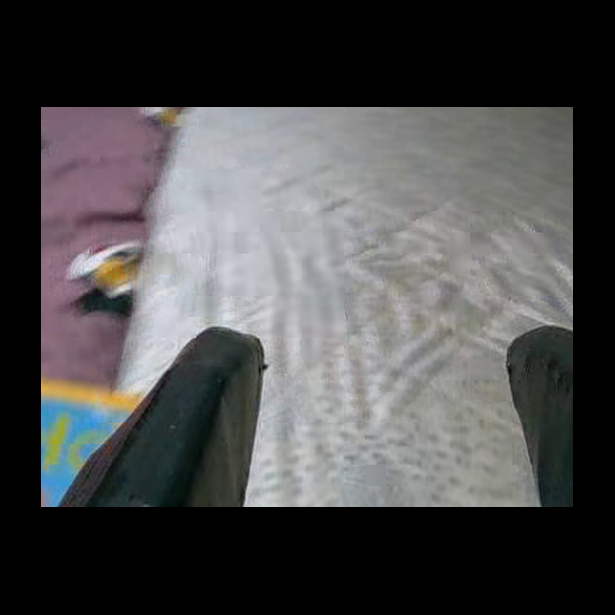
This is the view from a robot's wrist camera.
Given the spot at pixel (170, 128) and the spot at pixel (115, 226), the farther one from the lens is the spot at pixel (170, 128).
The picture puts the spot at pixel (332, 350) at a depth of 52 cm.
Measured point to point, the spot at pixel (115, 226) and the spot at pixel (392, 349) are 34 cm apart.
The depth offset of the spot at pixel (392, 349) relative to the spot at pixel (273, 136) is -42 cm.
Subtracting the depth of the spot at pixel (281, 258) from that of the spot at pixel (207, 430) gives -57 cm.
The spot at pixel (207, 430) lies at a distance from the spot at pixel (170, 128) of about 92 cm.
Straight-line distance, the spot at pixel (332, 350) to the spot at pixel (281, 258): 17 cm.
